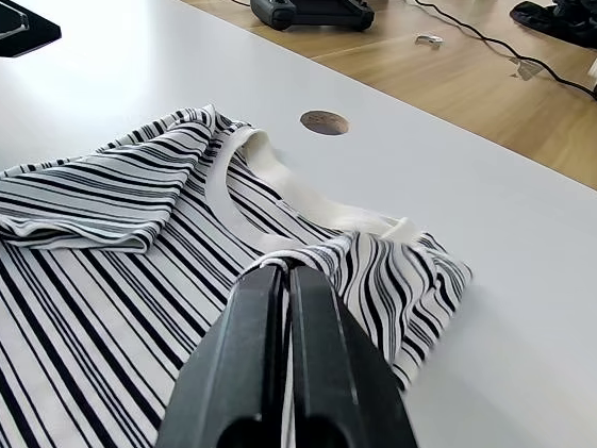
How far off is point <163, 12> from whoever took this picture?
54.6 cm.
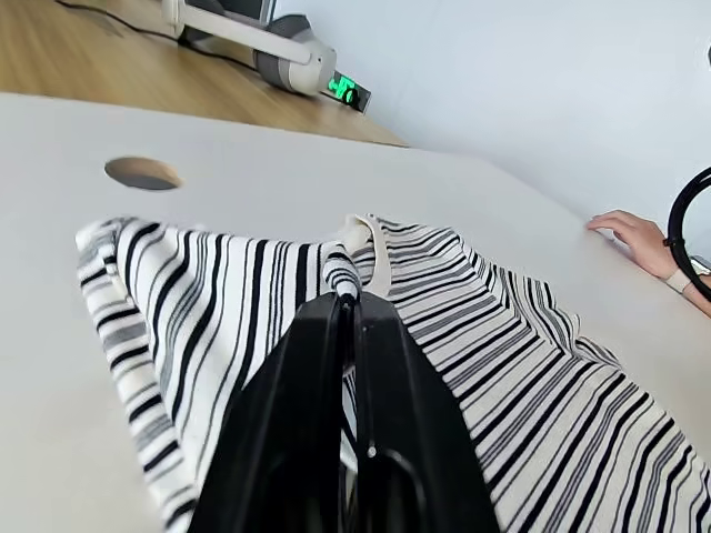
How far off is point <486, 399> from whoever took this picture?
19.2 cm.
